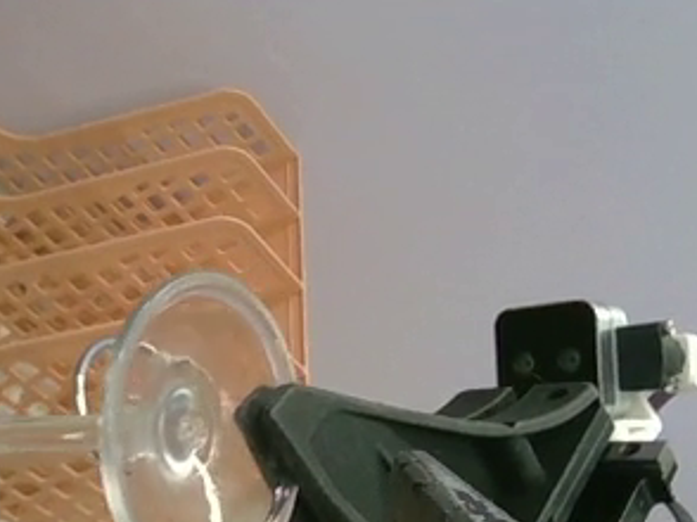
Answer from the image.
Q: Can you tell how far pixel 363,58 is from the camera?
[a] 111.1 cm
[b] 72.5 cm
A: [b]
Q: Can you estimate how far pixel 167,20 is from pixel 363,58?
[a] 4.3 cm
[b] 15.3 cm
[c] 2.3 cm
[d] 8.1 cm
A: [b]
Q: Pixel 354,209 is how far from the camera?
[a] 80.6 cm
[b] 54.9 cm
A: [a]
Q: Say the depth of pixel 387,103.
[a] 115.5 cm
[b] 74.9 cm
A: [b]
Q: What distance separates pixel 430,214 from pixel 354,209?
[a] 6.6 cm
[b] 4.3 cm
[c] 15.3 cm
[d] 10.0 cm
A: [a]
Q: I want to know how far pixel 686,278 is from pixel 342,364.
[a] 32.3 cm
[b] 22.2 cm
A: [a]
